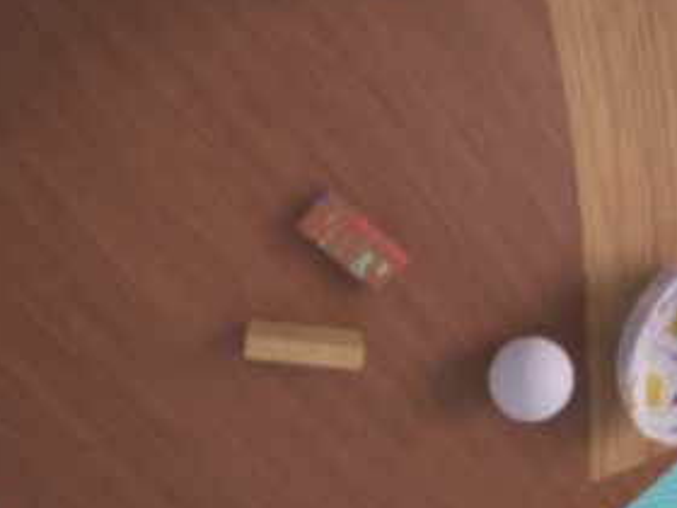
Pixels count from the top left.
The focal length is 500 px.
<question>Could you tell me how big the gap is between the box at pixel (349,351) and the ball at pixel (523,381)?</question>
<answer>104 mm</answer>
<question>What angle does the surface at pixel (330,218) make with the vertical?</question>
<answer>90 deg</answer>
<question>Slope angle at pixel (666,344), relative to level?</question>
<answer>2 deg</answer>
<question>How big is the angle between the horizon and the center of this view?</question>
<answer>78 deg</answer>
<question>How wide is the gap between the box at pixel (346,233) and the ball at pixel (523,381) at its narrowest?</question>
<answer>104 mm</answer>
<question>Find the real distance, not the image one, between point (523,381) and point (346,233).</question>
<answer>166 mm</answer>
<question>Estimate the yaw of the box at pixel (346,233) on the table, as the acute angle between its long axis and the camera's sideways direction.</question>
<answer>40 deg</answer>
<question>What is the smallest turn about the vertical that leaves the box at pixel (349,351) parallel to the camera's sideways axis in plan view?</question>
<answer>8 deg</answer>
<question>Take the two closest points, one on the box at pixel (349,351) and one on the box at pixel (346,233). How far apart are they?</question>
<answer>36 mm</answer>
